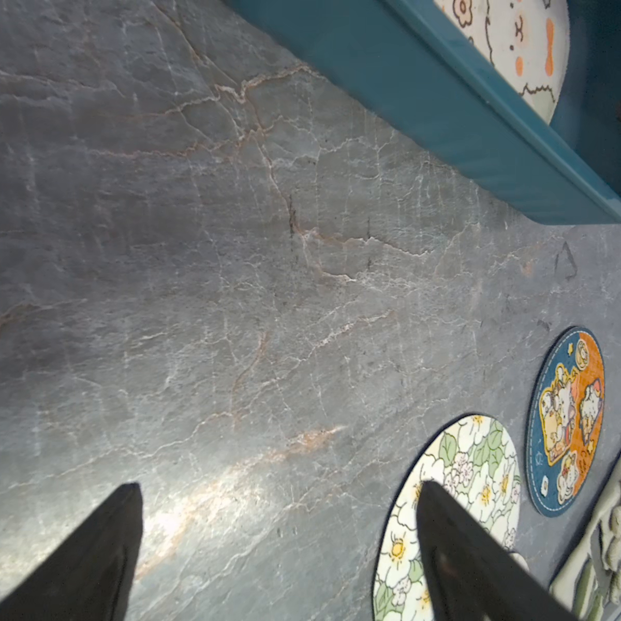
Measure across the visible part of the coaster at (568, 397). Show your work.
Physical size ≈ 17.6 cm
Edge pixels: (551, 516), (578, 327)
Apparent size = sqrt((578 - 551)^2 + (516 - 327)^2) = 191 px
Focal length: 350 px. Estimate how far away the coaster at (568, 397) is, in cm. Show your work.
Distance = focal length * physical size / apparent size = 350 * 17.6 / 191 = 32.3 cm
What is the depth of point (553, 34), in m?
0.267
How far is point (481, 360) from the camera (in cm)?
26.2
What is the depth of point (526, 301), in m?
0.290
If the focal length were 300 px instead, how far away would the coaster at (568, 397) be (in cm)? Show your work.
Distance = focal length * physical size / apparent size = 300 * 17.6 / 191 = 27.6 cm
